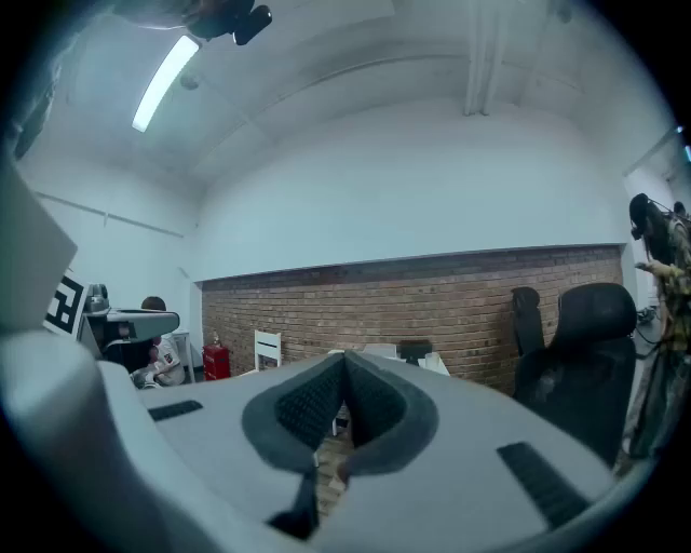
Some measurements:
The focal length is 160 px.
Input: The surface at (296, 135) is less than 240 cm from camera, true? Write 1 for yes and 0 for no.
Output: 1
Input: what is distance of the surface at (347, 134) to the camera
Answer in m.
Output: The surface at (347, 134) sits about 1.288 m away.
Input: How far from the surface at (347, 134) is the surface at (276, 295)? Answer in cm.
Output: They're about 169.6 cm apart.
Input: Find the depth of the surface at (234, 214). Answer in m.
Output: It's roughly 1.704 m from the lens.
